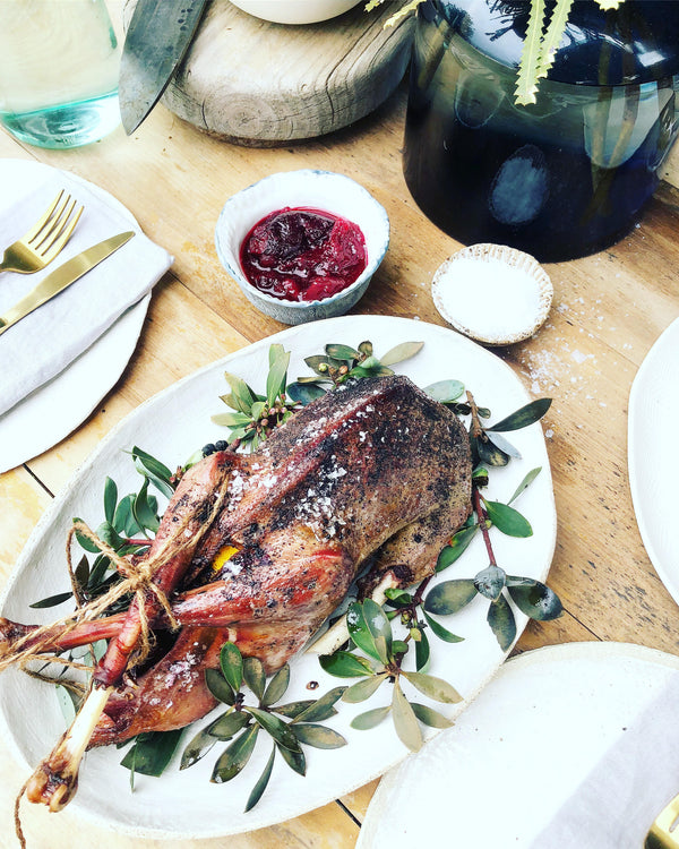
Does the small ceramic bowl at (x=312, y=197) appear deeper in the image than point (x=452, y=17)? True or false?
True
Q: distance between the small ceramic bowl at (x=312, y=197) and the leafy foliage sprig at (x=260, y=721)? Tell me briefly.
Somewhere around 0.377 m.
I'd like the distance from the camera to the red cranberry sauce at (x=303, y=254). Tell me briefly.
Depth: 0.802 m.
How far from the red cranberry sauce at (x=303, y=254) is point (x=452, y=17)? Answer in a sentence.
They're about 0.192 m apart.
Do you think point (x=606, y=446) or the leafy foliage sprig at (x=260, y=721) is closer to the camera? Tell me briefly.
the leafy foliage sprig at (x=260, y=721)
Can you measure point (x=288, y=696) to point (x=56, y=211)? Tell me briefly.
roughly 0.402 m
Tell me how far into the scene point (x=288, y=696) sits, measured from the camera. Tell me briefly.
About 0.695 m.
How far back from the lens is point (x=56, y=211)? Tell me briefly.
Close to 0.839 m.
